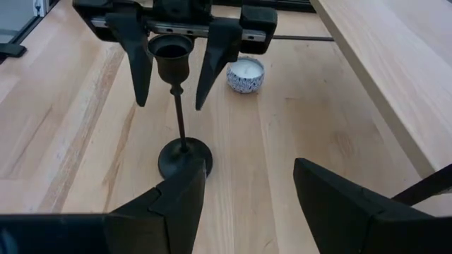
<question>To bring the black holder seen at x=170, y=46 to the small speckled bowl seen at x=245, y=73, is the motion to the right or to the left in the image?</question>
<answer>right</answer>
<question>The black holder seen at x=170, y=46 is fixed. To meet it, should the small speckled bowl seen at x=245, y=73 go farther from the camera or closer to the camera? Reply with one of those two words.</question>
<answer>closer</answer>
